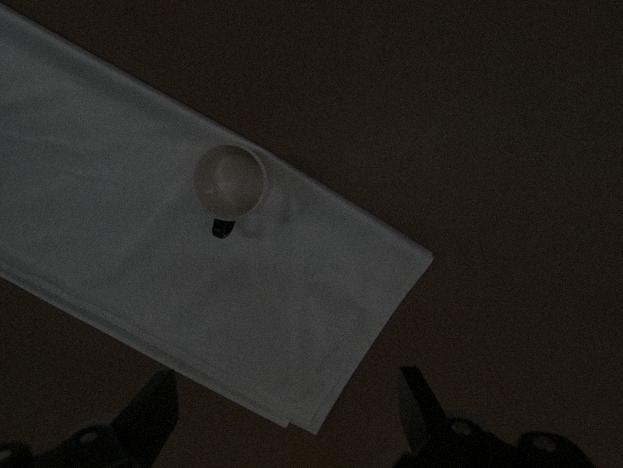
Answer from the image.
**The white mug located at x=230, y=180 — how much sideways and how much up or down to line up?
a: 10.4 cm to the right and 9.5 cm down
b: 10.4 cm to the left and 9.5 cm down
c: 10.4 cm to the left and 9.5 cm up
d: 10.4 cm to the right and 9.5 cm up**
c

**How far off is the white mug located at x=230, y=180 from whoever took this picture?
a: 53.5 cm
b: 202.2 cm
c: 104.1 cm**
a

